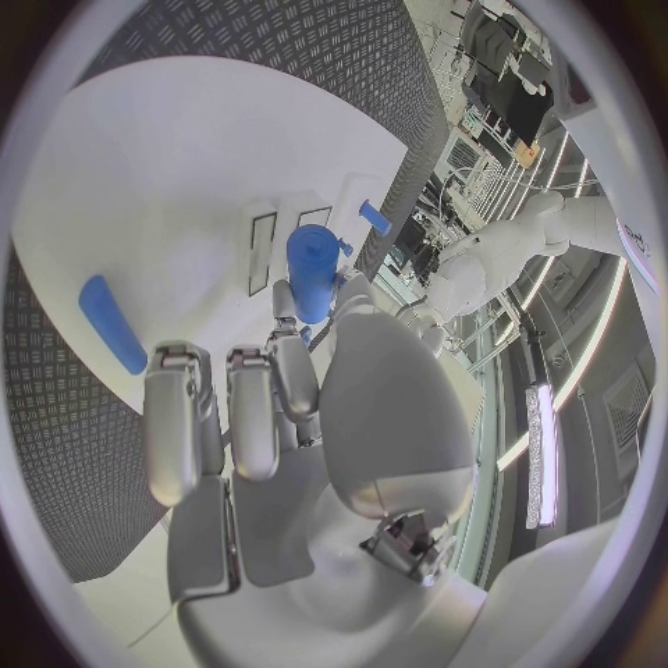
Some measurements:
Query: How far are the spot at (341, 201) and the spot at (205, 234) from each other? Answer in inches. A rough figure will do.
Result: 6
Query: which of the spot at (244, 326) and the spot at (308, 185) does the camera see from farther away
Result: spot at (244, 326)
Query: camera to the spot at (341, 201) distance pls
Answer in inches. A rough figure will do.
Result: 7
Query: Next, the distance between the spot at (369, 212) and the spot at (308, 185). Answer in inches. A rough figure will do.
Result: 4
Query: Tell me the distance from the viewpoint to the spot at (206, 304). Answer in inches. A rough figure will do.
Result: 5
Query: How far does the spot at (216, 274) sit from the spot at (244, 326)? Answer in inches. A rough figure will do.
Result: 3
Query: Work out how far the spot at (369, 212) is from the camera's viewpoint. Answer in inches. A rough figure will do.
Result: 8
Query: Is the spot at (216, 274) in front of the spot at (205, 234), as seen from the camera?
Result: no
